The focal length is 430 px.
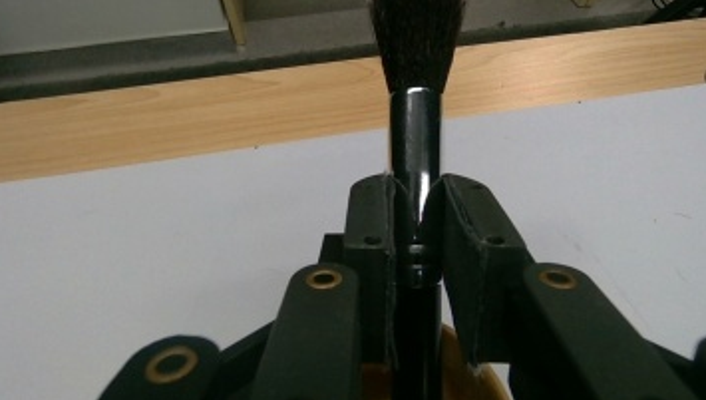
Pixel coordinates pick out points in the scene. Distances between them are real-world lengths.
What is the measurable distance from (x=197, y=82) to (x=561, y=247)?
262mm

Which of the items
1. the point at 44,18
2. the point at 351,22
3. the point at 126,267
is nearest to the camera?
the point at 126,267

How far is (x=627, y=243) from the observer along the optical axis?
20.2cm

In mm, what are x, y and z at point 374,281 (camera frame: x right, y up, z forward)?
(4, -15, 79)

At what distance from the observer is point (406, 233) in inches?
4.07

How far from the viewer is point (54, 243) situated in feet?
0.705

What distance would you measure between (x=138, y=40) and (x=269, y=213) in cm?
131.5

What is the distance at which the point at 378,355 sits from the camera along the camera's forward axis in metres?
0.082

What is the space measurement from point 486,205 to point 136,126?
26.7 cm

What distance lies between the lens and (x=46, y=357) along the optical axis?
18.3cm

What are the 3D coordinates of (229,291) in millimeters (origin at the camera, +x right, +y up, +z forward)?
(-55, -41, 197)

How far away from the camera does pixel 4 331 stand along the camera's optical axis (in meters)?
0.190

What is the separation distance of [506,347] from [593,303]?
0.064 feet

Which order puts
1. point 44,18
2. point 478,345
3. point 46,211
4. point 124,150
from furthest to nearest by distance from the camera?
point 44,18, point 124,150, point 46,211, point 478,345

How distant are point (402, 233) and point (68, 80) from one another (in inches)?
57.22

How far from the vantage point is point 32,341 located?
187 millimetres

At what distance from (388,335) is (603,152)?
21.2cm

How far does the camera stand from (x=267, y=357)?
2.26 inches

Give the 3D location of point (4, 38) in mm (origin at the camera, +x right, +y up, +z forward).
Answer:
(-919, 427, 1156)

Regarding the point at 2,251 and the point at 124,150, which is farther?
the point at 124,150

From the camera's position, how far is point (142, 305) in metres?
0.194

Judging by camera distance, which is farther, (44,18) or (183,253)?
(44,18)
